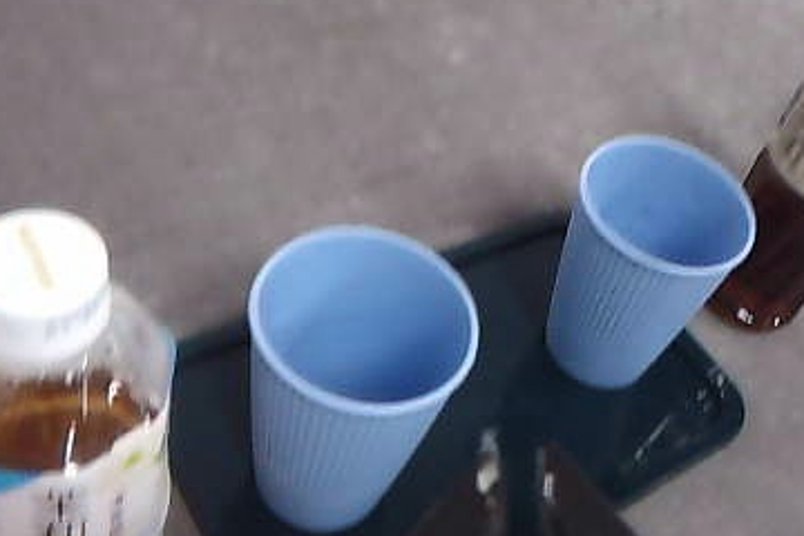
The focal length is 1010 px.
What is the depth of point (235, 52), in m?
0.624
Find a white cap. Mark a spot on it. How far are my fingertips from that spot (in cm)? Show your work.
Where the fingertips would meet: at (531, 482), depth ≈ 12.3 cm
White cap: at (32, 271), depth ≈ 22.6 cm
Forward = object depth - fingertip depth = 22.6 - 12.3 = 10.3 cm
Right of the fingertips ≈ -11.0 cm
Down from the fingertips ≈ -2.2 cm
Total distance = √(forward² + right² + down²) = √(10.3² + (-11.0)² + (-2.2)²) = 15.2 cm
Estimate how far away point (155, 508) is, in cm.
28.7
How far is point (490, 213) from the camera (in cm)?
59.1
